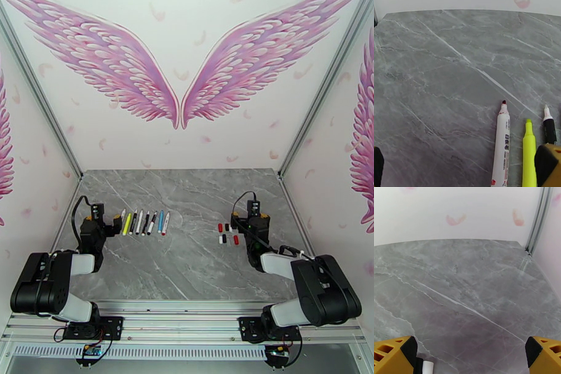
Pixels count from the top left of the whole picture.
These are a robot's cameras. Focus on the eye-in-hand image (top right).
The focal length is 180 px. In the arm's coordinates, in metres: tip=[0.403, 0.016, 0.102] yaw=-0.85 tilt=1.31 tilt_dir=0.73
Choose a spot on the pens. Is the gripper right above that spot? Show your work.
Pens: at (549, 132)
Going straight down, the gripper lands at: (465, 185)
Offset right in the picture ≈ 0.102 m
Offset up in the picture ≈ 0.051 m
Picture right, in the arm's axes = (cos(yaw), sin(yaw)) = (cos(-0.85), sin(-0.85)) = (0.660, -0.751)
Picture up, in the arm's axes = (-sin(yaw), cos(yaw)) = (0.751, 0.660)
Move = offset right × picture right + offset up × picture up = 0.102 × (0.660, -0.751) + 0.051 × (0.751, 0.660) = (0.106, -0.043) m
Goal = tip + move = (0.403, 0.016) + (0.106, -0.043) = (0.509, -0.027) m
Length of the move = √(0.106² + (-0.043)²) = 0.114 m
Lined up (within 0.02 m)? 0.114 ≥ 0.02, so no
